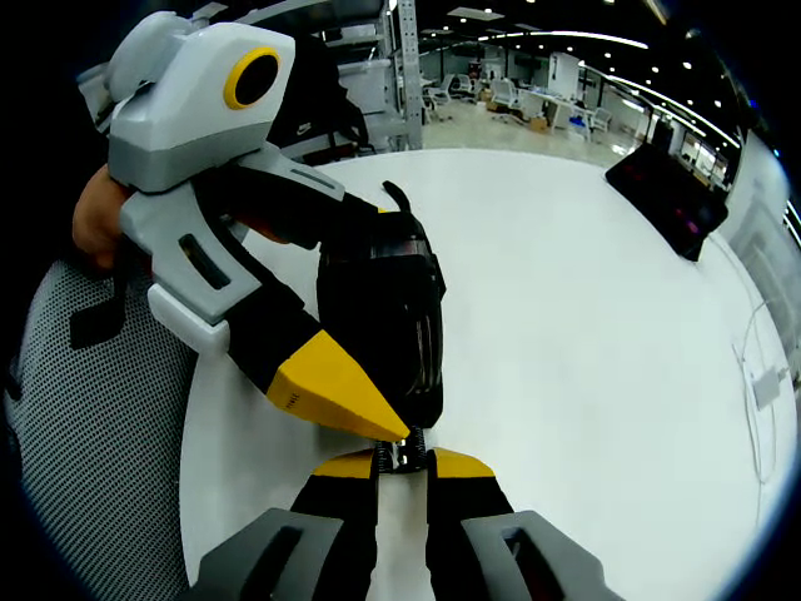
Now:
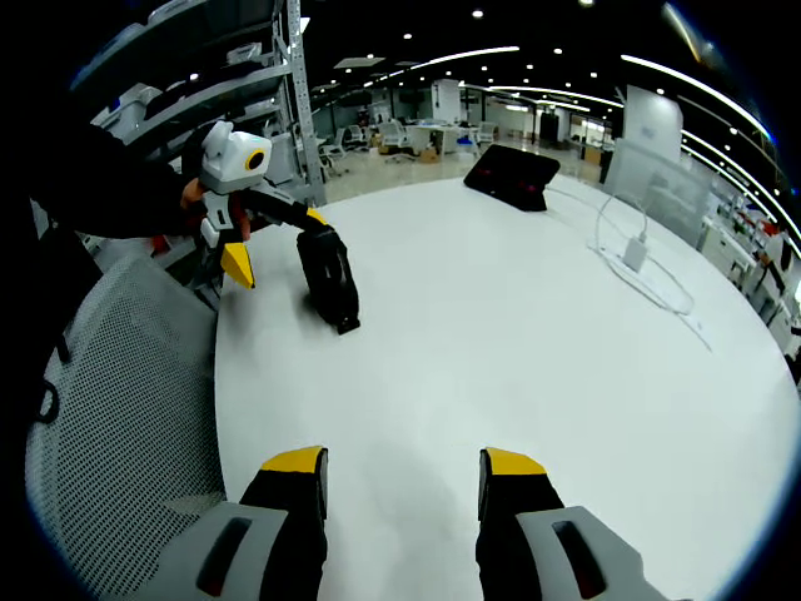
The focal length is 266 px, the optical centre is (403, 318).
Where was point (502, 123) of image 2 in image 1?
[616, 115]
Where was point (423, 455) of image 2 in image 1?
out of view
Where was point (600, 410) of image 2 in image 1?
out of view
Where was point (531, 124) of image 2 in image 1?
[645, 126]
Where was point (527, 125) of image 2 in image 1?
[641, 126]
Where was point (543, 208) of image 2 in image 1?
[696, 258]
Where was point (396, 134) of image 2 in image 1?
[507, 94]
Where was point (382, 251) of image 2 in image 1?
[494, 265]
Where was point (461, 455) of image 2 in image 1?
out of view
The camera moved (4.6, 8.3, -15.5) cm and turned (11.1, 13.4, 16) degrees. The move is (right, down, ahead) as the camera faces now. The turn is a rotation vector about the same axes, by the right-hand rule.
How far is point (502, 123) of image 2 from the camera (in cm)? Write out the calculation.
In image 1: (616, 115)
Lens distortion: too large to triangulate
Depth by eye ~ 406.5 cm
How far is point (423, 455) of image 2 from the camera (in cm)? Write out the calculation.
In image 1: out of view, so can't triangulate
Depth by eye ~ 17.0 cm
